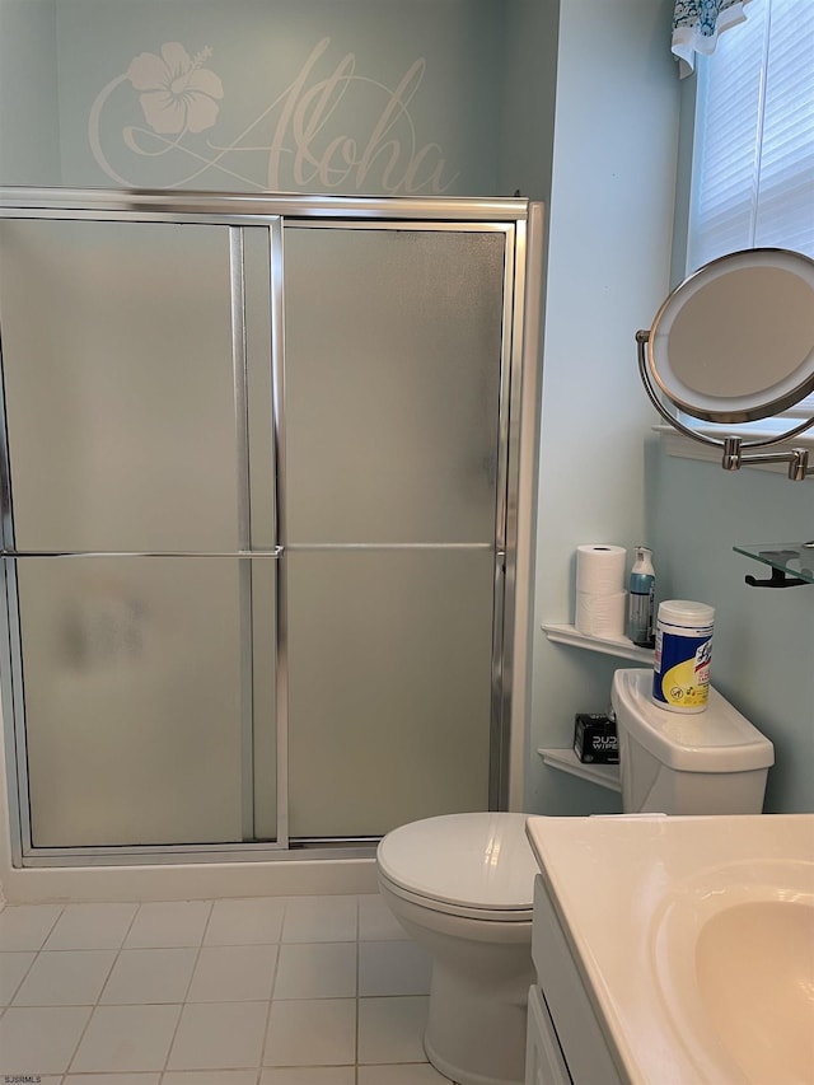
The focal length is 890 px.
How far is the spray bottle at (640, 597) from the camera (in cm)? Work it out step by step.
Endpoints: (643, 546), (639, 647)
Physical size ≈ 22.8 cm
Size in the image = √((643 - 639)² + (647 - 546)²) = 101 px
Distance = focal length · physical size / size in the image = 890 · 22.8 / 101 = 200.9 cm
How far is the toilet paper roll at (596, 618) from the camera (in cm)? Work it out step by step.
Endpoints: (574, 615), (625, 615)
Physical size ≈ 11.8 cm
Size in the image = 625 - 574 = 51 px
Distance = focal length · physical size / size in the image = 890 · 11.8 / 51 = 205.9 cm
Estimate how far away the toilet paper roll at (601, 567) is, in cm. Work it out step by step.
Endpoints: (575, 568), (625, 568)
Physical size ≈ 11.5 cm
Size in the image = 625 - 575 = 50 px
Distance = focal length · physical size / size in the image = 890 · 11.5 / 50 = 204.7 cm
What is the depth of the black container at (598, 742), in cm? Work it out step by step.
Endpoints: (595, 714), (595, 765)
Physical size ≈ 12.0 cm
Size in the image = 765 - 714 = 51 px
Distance = focal length · physical size / size in the image = 890 · 12.0 / 51 = 209.4 cm
